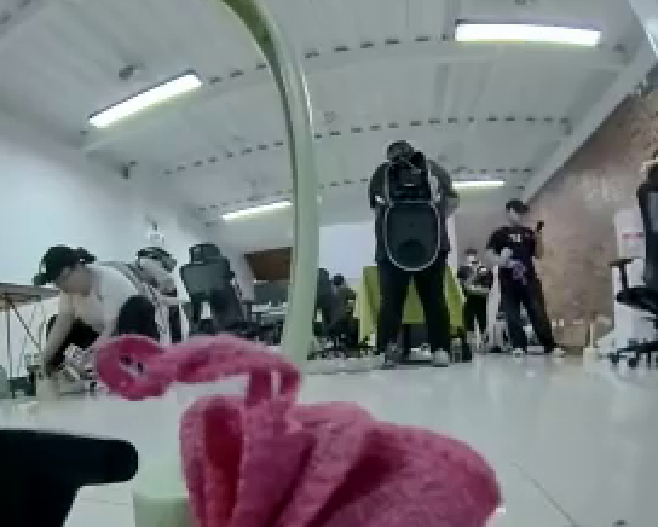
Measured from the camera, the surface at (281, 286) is 5.93 m away.
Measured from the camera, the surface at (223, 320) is 3.17 m away.
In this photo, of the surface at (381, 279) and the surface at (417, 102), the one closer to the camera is the surface at (381, 279).
